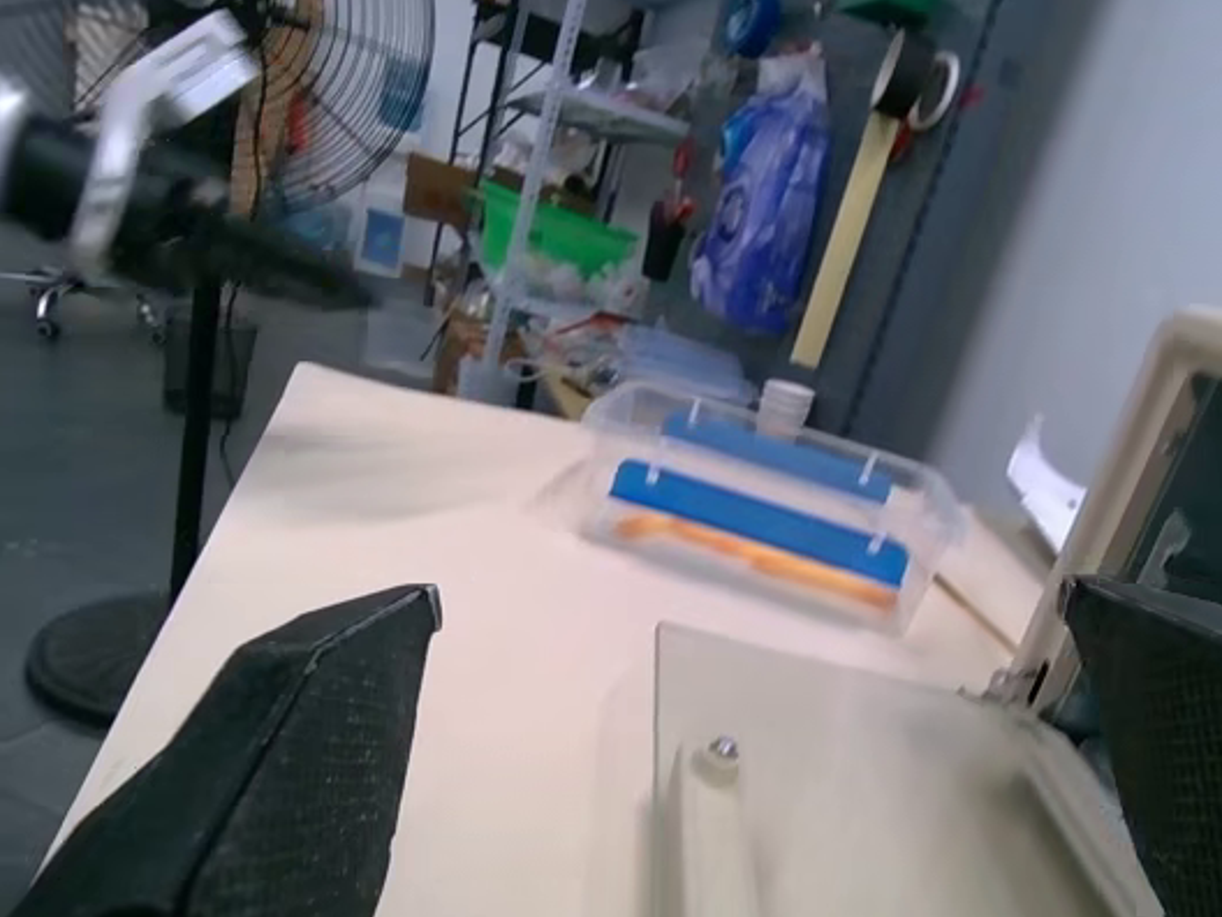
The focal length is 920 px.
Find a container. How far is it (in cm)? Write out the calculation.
Position in the image: (818, 522)
Edge pixels: (595, 452), (940, 560)
Size in pixels = √((940 - 595)² + (560 - 452)²) = 362 px
True size ≈ 18.0 cm
Depth = focal length × true size / size in pixels = 920 × 18.0 / 362 = 45.7 cm
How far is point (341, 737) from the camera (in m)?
0.076
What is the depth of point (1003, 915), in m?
0.273
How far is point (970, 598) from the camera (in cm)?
56.8
